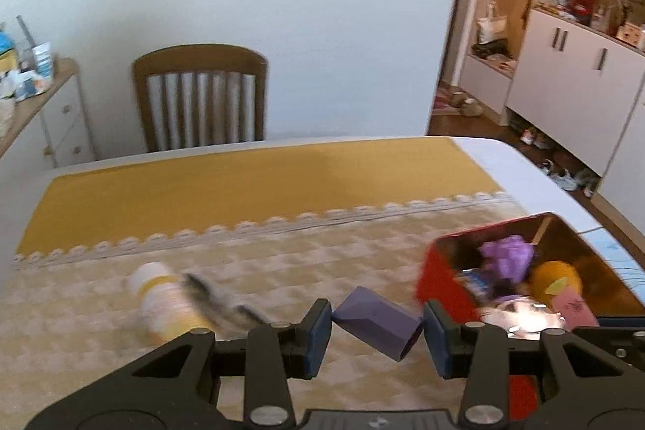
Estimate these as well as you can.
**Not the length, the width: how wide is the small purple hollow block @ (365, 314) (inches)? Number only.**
0.8

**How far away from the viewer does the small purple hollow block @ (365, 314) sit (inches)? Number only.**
5.6

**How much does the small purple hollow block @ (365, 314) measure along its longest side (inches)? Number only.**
1.3

